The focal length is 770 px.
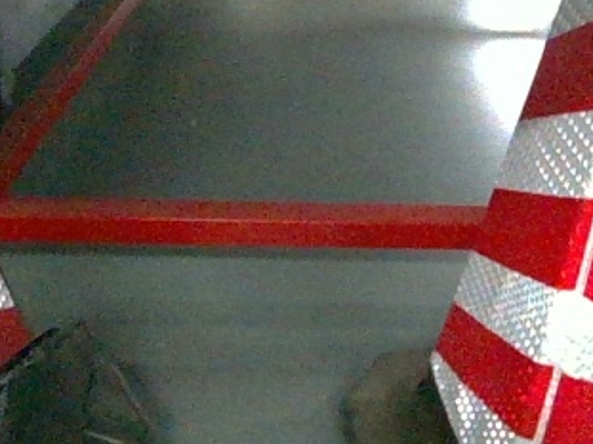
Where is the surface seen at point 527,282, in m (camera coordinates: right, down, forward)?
(0.167, 0.044, 0.552)

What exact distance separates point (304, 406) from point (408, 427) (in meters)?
0.118

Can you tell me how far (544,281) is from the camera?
0.530 metres

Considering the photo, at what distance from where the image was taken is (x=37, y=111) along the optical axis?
111.5 cm

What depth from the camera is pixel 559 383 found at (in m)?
0.535

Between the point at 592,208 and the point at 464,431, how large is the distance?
0.257m

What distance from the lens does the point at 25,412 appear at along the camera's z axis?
0.086 meters

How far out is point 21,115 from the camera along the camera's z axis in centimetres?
111.3

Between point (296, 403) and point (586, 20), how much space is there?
0.511m

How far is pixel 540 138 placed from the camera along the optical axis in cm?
53.7

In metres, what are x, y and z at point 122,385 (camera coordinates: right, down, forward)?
(-0.170, 0.161, 0.778)

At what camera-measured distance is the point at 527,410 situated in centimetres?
55.7

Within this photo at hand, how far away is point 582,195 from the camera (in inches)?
19.06

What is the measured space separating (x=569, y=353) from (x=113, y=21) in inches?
46.17

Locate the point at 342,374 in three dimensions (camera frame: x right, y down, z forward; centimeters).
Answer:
(5.1, 16.9, 86.1)

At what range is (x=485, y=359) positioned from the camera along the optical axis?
621mm
